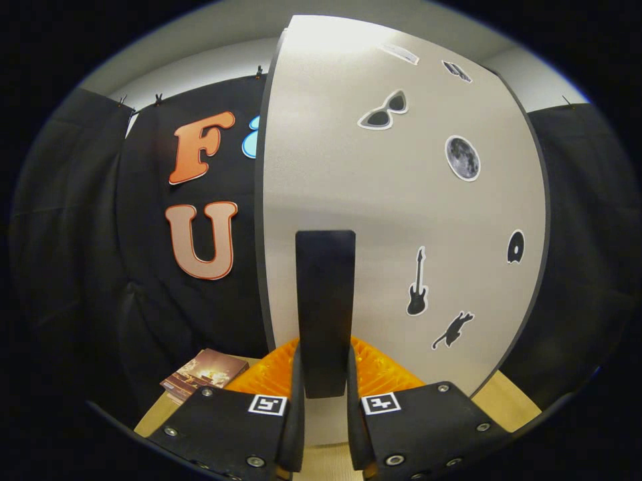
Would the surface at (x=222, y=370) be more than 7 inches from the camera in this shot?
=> yep
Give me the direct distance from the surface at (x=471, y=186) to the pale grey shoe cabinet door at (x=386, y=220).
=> about 3 inches
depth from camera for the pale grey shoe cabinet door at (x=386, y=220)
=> about 6 inches
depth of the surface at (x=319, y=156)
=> about 5 inches
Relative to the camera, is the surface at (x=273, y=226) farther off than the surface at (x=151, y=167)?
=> nope
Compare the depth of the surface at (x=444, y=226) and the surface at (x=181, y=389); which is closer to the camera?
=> the surface at (x=444, y=226)
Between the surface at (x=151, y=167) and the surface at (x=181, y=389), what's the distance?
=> about 35 inches
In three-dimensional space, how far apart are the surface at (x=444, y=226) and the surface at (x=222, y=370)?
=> about 13 inches
